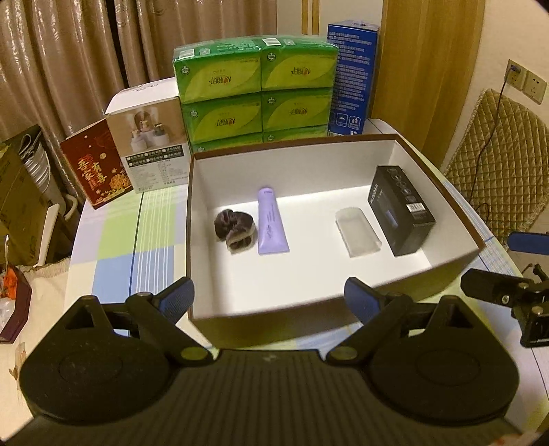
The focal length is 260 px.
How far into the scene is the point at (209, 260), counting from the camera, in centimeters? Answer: 33.9 centimeters
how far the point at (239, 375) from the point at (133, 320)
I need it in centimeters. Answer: 4.9 centimeters
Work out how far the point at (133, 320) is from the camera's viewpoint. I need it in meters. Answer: 0.077 meters
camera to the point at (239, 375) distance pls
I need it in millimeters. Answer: 52 millimeters
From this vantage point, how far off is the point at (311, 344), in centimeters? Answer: 28.4 centimeters
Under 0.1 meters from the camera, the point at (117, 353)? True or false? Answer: True
